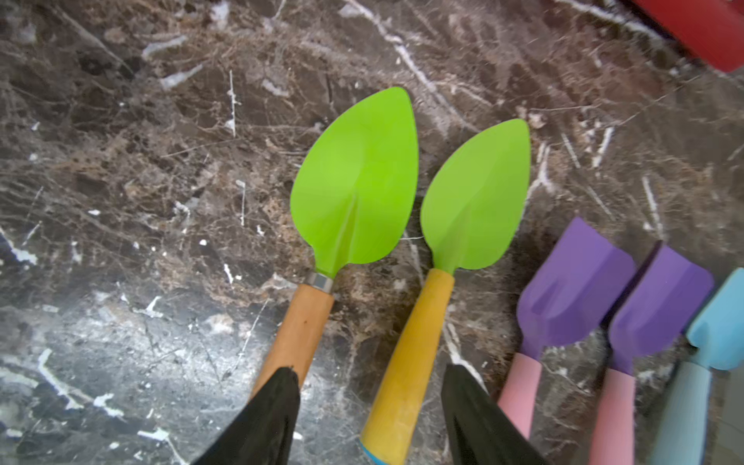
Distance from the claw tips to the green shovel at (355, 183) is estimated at 10.3 cm.
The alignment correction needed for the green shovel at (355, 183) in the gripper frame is 1.1 cm to the left and 4.1 cm up.
